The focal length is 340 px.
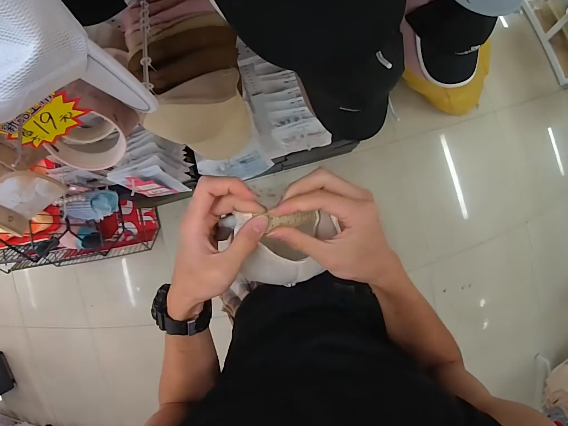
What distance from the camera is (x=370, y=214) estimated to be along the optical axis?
0.33 metres

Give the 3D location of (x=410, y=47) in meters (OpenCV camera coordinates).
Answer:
(0.232, -0.278, 0.515)

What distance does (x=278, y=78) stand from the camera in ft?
2.46

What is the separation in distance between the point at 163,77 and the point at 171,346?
13.51 inches

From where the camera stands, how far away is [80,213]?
820 millimetres

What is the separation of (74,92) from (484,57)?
54.81 inches

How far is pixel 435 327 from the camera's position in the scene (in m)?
0.39

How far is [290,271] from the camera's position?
372mm

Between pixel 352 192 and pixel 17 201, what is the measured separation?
62.5 cm

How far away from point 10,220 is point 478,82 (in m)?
1.68

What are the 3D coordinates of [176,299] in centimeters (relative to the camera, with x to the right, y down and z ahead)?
(-11.2, 9.7, 34.6)

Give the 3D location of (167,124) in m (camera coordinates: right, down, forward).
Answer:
(-0.166, -0.124, 0.451)

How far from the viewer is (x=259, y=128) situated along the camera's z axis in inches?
34.93

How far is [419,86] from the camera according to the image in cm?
123.0

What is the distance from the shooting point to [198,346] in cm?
39.3

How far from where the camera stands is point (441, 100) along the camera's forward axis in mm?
1297

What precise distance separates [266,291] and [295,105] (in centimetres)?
41.6
